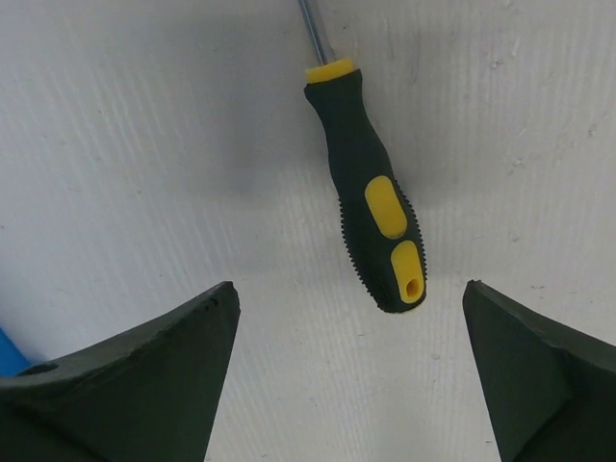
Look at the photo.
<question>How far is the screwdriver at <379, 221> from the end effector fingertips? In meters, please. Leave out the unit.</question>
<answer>0.024</answer>
